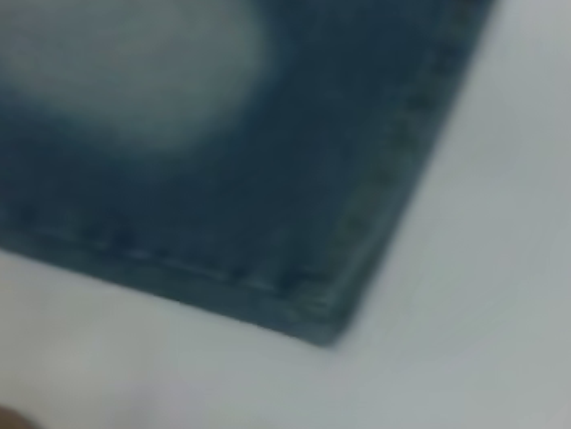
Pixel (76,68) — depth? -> 465 millimetres.
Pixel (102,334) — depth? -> 428 millimetres.
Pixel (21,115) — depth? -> 467 millimetres.
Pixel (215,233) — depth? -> 423 millimetres.
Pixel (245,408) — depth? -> 400 millimetres.
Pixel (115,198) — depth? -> 442 millimetres.
